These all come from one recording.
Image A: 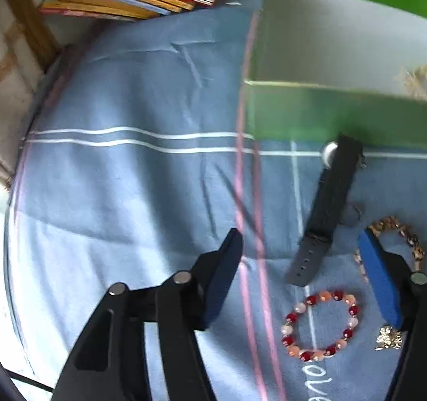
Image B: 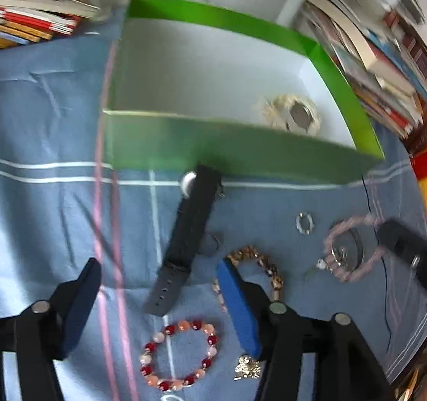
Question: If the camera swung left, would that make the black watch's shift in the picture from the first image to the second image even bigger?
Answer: no

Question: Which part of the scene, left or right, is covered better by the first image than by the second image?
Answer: left

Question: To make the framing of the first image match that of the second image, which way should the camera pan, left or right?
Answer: right

